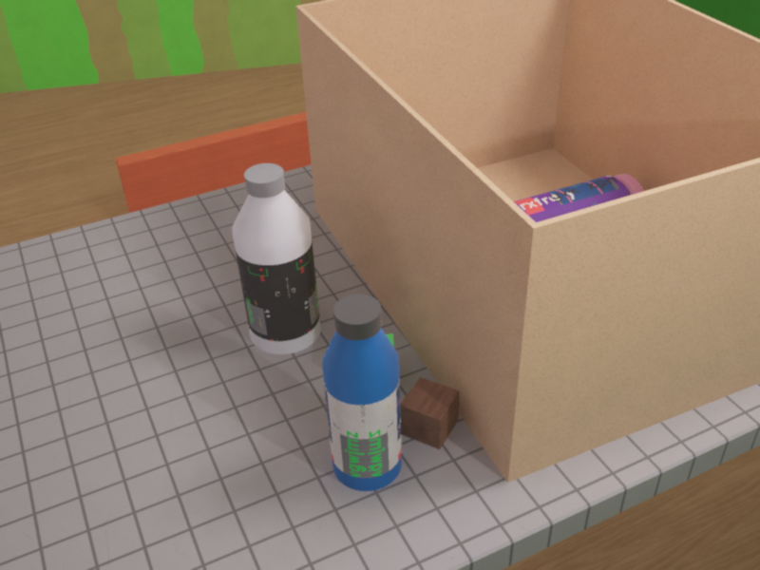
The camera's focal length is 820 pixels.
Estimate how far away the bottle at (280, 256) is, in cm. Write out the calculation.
Physical span ≈ 6.1 cm
Endpoints: (237, 264), (312, 252)
Span in pixels = √((312 - 237)² + (264 - 252)²) = 76 px
Depth = focal length · physical span / span in pixels = 820 · 6.1 / 76 = 65.8 cm
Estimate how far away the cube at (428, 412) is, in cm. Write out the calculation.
Physical span ≈ 4.5 cm
Endpoints: (418, 440), (440, 384)
Span in pixels = √((440 - 418)² + (440 - 384)²) = 60 px
Depth = focal length · physical span / span in pixels = 820 · 4.5 / 60 = 61.5 cm
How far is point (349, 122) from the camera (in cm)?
69.2
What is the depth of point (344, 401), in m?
0.530
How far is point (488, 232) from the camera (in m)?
0.502
